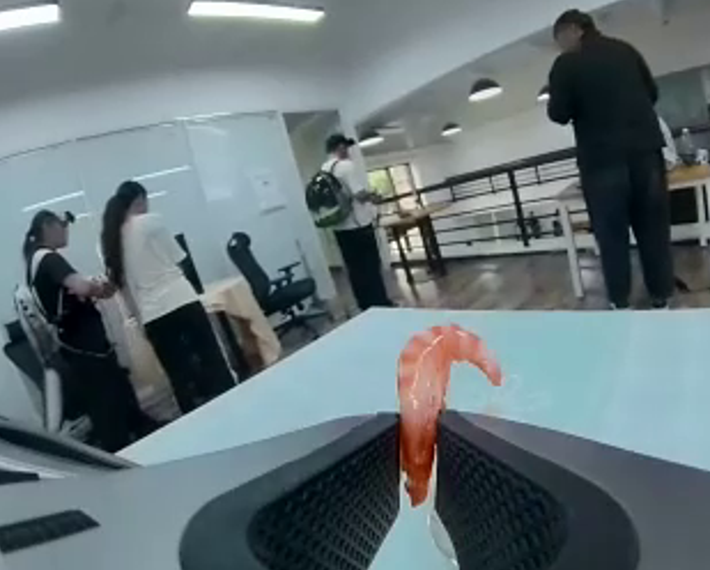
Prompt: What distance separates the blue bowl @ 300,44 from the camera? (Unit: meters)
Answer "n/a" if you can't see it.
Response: n/a

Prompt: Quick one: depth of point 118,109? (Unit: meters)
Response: 2.79

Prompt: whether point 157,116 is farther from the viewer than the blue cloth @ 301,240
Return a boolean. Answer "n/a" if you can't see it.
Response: n/a

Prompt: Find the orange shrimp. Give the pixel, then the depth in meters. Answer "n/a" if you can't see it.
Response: 428,398, 0.11 meters

